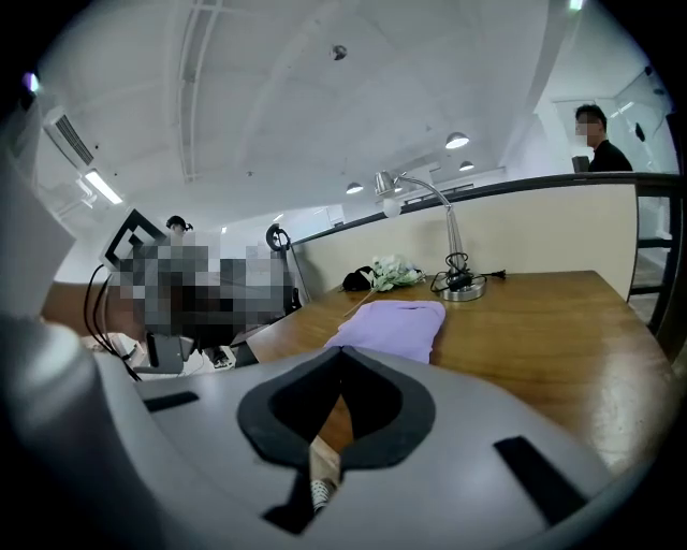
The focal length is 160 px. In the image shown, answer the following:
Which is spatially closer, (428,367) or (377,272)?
(428,367)

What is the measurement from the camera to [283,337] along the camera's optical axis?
45.7 cm

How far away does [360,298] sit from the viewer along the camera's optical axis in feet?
1.949

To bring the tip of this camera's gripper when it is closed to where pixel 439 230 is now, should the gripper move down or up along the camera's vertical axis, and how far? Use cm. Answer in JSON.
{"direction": "up", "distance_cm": 18.6}

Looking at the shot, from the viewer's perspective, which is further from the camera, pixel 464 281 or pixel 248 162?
pixel 248 162

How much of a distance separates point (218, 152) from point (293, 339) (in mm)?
4145

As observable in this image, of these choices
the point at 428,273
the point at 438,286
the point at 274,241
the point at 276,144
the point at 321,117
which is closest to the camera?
the point at 438,286

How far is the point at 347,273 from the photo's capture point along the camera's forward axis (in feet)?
2.994

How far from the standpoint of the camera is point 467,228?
1.463 ft

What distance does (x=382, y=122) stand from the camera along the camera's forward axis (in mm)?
2886

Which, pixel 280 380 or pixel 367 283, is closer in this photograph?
pixel 280 380

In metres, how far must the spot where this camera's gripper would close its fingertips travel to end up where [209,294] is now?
0.122

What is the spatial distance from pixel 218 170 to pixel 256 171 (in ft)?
2.947

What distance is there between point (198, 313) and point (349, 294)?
557 millimetres

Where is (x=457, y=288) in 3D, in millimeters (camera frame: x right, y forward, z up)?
(305, 374, -53)

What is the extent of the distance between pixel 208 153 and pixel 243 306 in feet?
13.928

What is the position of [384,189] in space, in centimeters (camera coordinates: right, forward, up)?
(11.2, 39.5, 20.7)

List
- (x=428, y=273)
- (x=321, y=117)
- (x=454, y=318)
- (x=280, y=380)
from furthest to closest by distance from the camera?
(x=321, y=117)
(x=428, y=273)
(x=454, y=318)
(x=280, y=380)

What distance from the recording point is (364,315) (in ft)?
1.287

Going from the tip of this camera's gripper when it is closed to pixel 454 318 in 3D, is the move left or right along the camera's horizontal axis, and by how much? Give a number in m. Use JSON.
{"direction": "right", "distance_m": 0.265}

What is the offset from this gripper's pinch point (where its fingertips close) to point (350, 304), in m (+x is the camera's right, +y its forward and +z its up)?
(0.035, 0.457, -0.075)

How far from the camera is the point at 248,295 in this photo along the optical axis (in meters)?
0.148

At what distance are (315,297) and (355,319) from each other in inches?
36.05

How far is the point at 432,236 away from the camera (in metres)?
0.540

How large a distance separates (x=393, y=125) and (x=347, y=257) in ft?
13.347

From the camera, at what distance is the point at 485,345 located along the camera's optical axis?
218 mm

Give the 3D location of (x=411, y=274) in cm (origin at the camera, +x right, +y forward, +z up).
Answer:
(23.3, 52.1, -2.1)
